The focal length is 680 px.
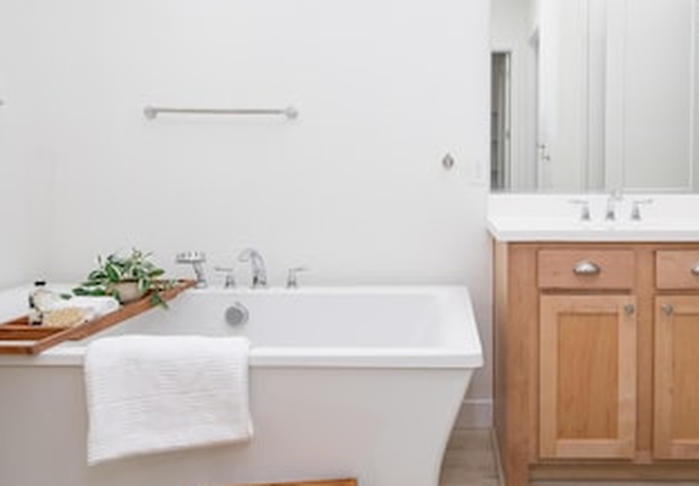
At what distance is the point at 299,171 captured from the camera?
2759 mm

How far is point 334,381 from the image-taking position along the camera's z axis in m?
1.70

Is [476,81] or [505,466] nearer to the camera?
[505,466]

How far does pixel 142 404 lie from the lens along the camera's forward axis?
1669 millimetres

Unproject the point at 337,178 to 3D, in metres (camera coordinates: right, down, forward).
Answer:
(-0.05, -0.27, 2.76)

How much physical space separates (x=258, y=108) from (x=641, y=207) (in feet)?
5.25

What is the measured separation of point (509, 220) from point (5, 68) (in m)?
2.00

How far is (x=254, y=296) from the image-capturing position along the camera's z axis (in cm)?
264

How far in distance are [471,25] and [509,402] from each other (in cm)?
147

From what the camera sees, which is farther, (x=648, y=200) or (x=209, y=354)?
(x=648, y=200)

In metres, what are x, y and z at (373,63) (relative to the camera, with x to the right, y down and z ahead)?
(0.10, -0.72, 2.71)

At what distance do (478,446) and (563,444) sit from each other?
479 mm

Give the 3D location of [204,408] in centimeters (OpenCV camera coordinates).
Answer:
(-35, 41, 167)

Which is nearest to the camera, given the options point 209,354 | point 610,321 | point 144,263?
point 209,354

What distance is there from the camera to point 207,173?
277cm

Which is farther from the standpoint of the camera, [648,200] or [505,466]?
[648,200]

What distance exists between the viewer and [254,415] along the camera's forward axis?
5.61ft

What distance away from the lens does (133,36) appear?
2.74 meters

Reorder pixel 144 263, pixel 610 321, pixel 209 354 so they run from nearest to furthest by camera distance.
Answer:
pixel 209 354
pixel 610 321
pixel 144 263

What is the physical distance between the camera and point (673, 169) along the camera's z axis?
2.71 m

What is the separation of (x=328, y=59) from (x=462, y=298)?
1099 millimetres

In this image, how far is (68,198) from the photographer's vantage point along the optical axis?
280cm

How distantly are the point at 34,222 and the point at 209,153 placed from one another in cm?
75
